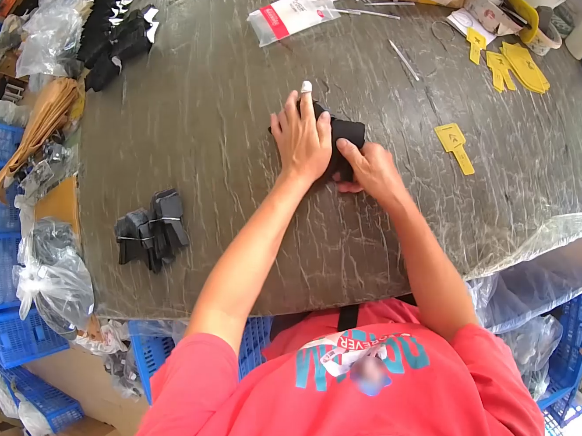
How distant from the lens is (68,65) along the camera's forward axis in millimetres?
579

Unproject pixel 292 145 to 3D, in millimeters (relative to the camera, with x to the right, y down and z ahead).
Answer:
(2, -104, 375)

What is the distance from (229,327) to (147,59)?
2.140ft

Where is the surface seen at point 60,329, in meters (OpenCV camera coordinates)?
(-0.655, 0.323, 0.508)

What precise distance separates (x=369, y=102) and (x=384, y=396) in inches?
16.81

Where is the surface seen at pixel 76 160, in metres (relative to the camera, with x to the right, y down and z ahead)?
(-0.597, -0.166, 0.566)

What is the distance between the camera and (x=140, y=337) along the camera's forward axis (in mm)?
739

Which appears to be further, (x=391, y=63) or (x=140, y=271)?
(x=140, y=271)

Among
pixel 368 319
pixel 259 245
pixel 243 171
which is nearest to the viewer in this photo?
pixel 259 245

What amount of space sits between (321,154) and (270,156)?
0.11 m

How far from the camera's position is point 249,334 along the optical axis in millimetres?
757

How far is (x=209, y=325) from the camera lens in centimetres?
28.1

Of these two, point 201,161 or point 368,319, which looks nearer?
point 368,319

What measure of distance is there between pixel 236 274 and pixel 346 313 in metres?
0.22

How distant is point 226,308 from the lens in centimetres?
30.4

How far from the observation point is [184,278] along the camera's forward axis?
1.523ft

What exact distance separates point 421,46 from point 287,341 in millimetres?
614

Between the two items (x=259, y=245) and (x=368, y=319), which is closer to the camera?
(x=259, y=245)

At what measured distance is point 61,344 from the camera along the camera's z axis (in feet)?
4.67

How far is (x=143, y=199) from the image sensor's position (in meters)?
0.50

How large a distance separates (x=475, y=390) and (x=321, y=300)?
27.8 centimetres

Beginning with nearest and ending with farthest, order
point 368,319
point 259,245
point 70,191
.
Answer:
point 259,245 → point 368,319 → point 70,191

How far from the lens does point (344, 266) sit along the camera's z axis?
1.342ft
